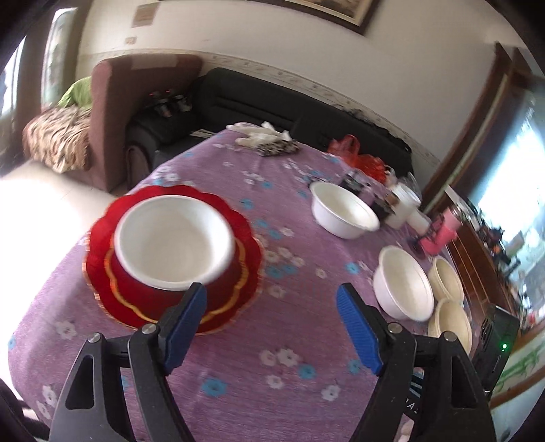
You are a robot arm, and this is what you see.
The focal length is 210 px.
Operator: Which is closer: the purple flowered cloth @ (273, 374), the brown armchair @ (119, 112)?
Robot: the purple flowered cloth
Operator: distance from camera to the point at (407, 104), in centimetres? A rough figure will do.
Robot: roughly 125 centimetres
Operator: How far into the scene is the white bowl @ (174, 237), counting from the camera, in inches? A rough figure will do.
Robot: roughly 9 inches
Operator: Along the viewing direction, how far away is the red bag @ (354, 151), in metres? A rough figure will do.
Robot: roughly 1.09 metres
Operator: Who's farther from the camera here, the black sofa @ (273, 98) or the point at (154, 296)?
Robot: the black sofa @ (273, 98)
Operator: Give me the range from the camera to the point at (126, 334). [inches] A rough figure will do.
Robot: roughly 6 inches
